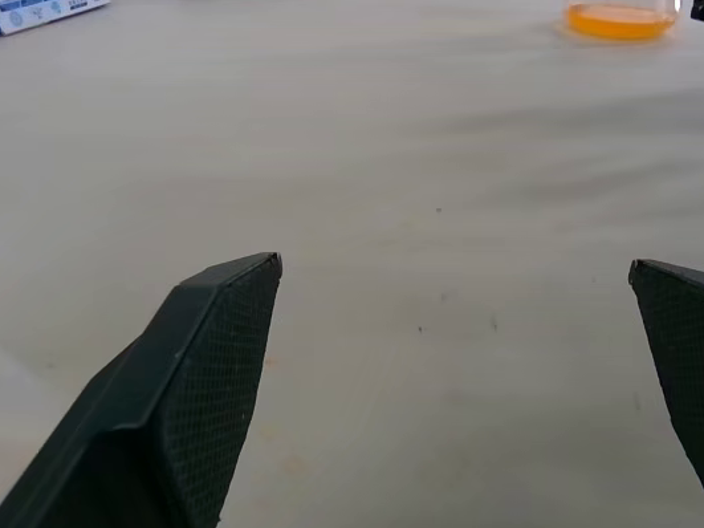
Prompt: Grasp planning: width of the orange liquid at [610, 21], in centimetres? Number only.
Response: 2.4

